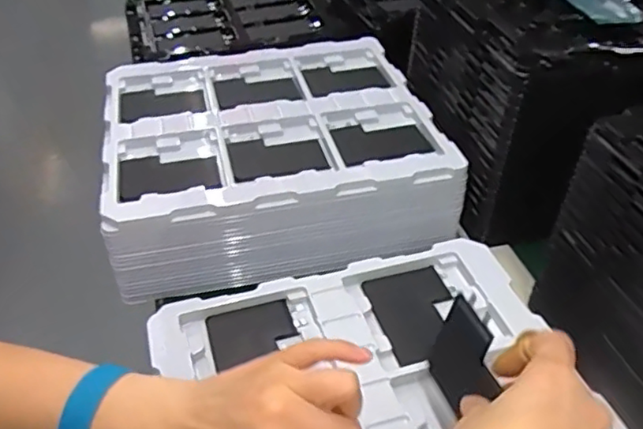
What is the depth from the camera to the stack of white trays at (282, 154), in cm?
63.7
